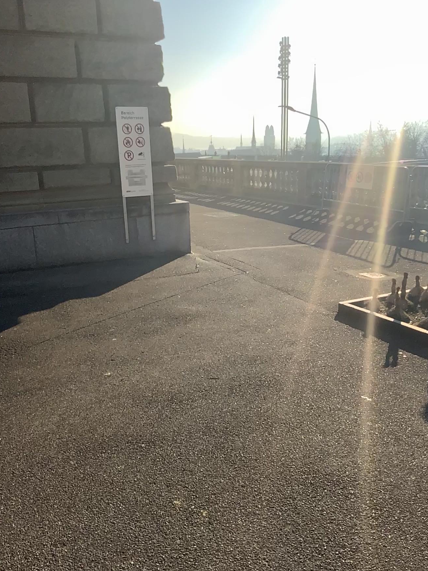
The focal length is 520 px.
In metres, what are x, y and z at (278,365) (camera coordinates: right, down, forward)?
(0.46, 0.57, 3.73)

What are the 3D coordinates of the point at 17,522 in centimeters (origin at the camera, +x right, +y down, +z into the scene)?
(-80, 97, 215)

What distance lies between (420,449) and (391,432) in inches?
7.9

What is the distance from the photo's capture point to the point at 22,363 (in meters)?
3.72

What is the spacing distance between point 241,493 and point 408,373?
177 centimetres

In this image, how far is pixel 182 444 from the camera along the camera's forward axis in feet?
8.95

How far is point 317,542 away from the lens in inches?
79.9

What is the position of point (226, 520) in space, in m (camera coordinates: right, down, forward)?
(0.05, 0.96, 2.15)

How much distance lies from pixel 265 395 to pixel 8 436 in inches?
59.1

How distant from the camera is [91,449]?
2.68 metres

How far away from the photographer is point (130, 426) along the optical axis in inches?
114

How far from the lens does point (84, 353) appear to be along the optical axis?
3894mm

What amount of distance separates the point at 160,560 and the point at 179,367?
177 cm

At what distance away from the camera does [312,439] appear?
2.75 meters

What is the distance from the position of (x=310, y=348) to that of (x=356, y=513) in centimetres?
195

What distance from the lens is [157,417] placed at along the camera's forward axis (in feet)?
9.85

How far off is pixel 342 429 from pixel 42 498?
155cm

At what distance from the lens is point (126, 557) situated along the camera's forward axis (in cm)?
197
